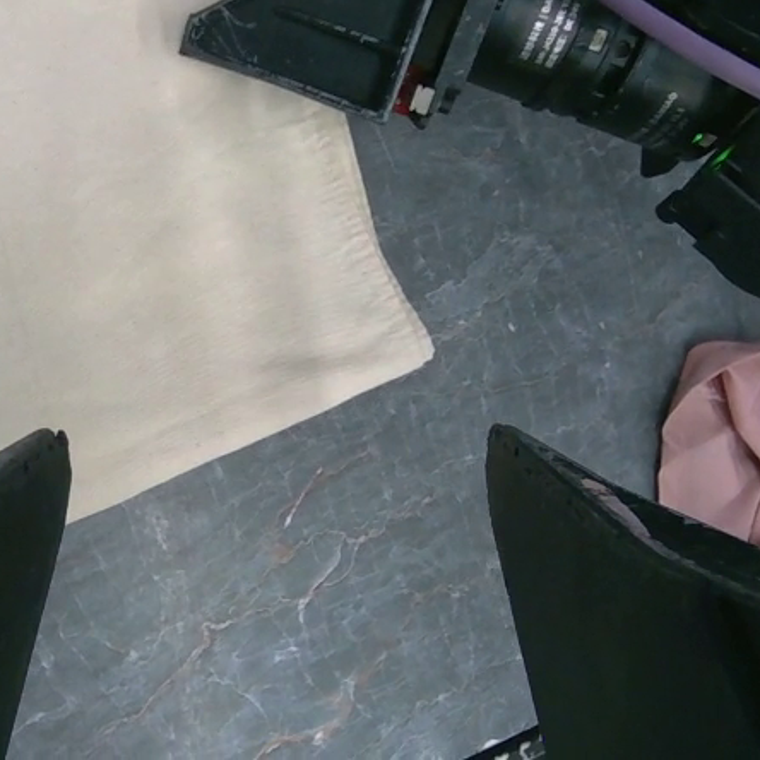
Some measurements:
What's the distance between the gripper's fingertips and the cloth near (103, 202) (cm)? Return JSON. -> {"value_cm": 15.7}
